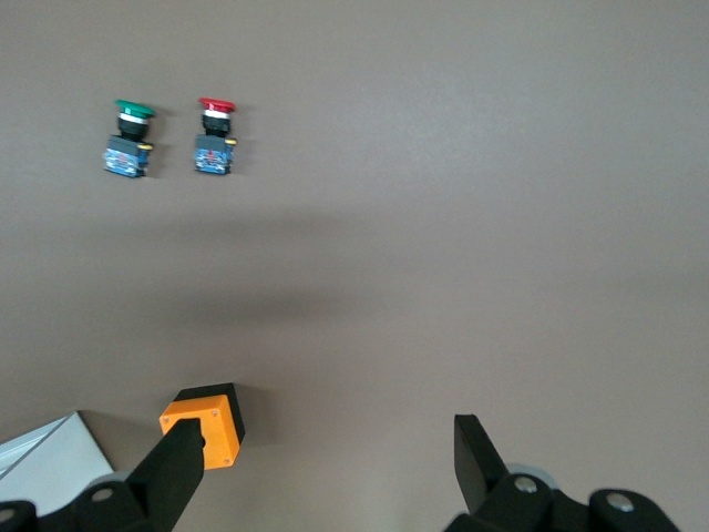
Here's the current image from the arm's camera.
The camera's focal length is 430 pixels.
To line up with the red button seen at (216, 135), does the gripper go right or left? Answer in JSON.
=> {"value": "left"}
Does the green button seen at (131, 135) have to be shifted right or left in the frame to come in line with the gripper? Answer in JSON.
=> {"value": "right"}
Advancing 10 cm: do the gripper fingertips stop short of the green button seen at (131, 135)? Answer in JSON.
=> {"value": true}
